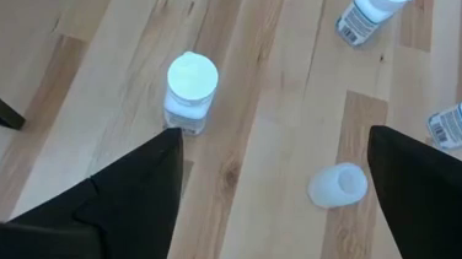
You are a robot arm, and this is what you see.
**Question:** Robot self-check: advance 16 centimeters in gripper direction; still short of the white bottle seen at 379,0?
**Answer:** Yes.

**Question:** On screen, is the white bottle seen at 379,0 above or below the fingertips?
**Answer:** Above.

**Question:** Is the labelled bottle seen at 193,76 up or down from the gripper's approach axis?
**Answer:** down

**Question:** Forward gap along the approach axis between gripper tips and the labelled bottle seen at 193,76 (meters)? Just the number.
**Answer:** 0.190

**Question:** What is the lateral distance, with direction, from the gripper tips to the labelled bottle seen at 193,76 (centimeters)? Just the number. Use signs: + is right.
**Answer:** -4.6

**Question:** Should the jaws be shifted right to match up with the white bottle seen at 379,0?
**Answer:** Yes.

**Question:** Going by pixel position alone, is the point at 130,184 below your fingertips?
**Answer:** Yes.

